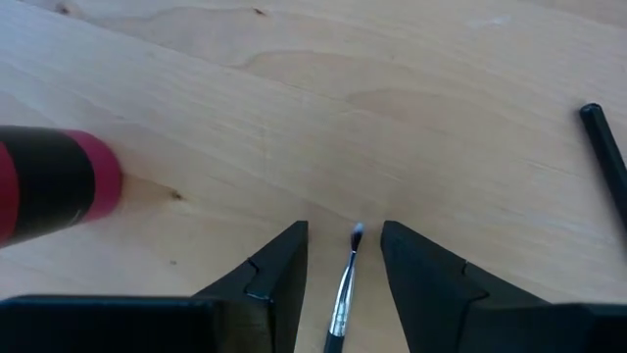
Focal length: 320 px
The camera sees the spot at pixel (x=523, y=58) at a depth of 8.5 cm.
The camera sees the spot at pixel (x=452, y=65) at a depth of 8.6 cm.
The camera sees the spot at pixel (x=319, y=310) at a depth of 9.9 cm.
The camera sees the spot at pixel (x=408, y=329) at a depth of 8.6 cm.
